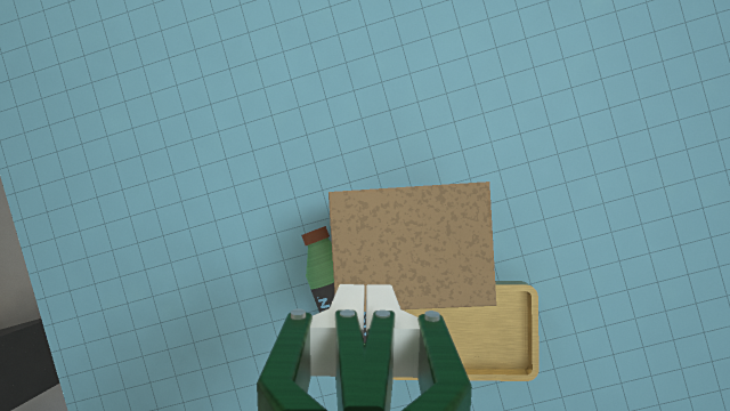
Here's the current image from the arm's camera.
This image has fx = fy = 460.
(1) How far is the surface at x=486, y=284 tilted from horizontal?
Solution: 0°
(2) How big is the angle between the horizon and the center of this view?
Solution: 85°
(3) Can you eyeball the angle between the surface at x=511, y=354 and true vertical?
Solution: 90°
